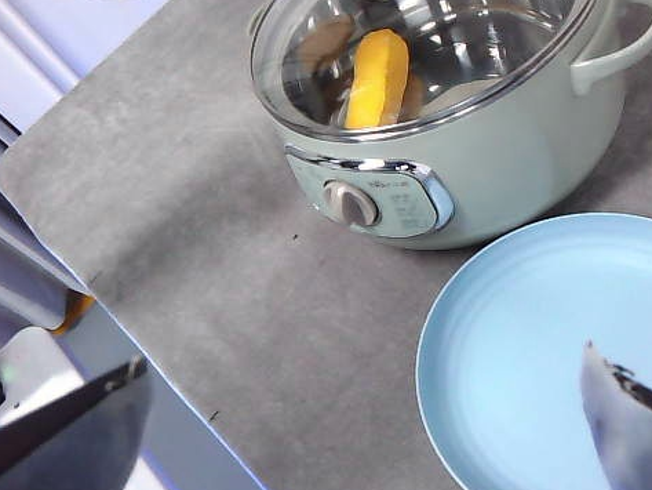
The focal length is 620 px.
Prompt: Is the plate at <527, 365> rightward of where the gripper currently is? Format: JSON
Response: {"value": true}

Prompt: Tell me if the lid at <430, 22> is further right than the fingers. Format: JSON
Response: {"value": true}

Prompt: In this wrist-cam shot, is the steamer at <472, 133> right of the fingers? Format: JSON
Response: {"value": true}

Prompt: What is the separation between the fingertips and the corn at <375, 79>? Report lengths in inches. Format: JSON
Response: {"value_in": 14.7}

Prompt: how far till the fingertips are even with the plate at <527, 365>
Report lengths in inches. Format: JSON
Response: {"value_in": 8.6}

